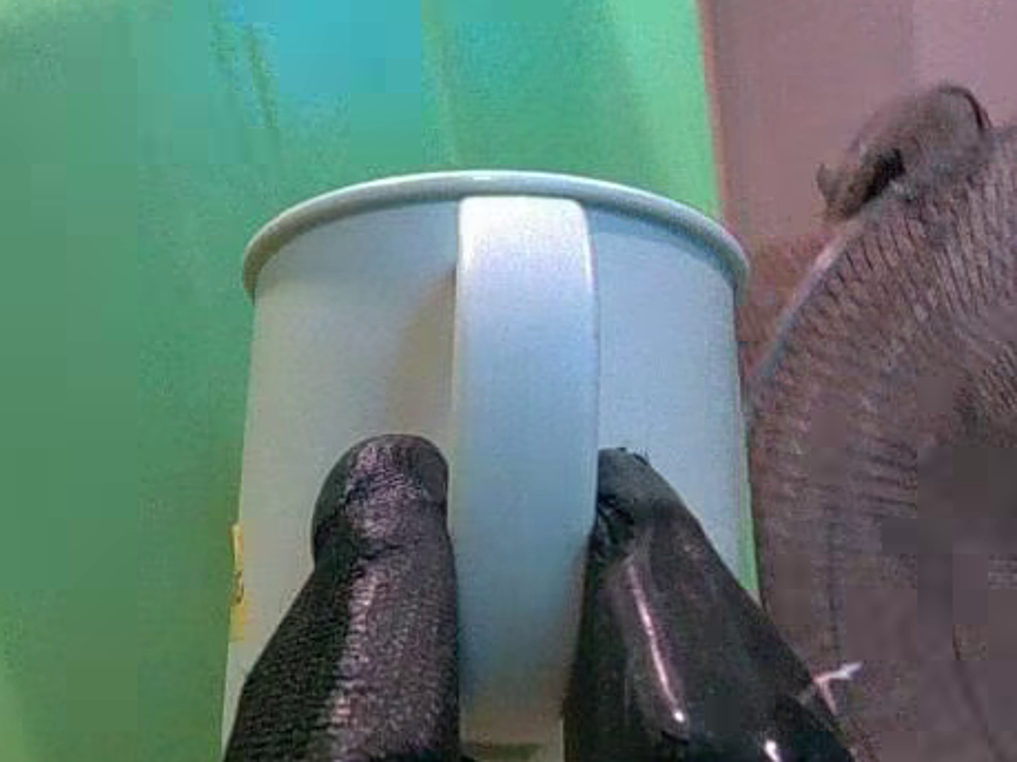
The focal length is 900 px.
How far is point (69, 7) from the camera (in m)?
0.263
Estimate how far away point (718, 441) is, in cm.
12.7
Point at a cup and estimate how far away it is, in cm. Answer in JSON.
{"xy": [532, 322], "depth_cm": 8.0}
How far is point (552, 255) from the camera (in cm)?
8.2
